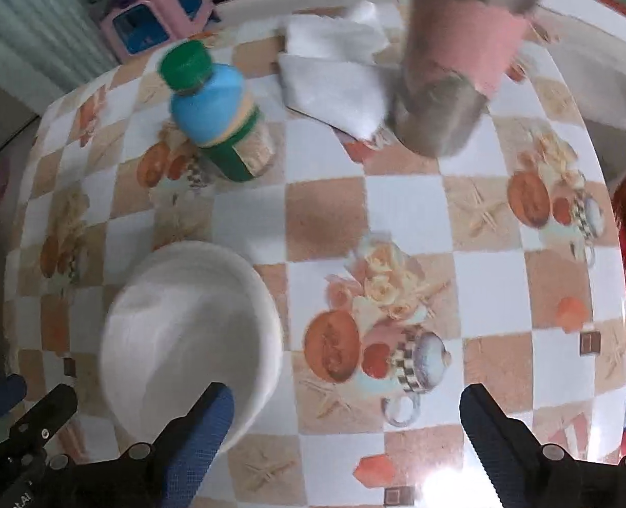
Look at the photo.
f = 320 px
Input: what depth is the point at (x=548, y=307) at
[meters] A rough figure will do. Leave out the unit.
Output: 0.19
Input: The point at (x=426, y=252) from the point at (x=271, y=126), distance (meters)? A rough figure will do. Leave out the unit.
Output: 0.17
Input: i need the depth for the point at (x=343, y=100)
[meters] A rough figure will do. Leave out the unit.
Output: 0.23
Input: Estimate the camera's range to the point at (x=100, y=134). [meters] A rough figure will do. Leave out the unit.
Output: 0.30
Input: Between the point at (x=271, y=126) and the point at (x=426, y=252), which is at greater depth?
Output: point at (x=271, y=126)
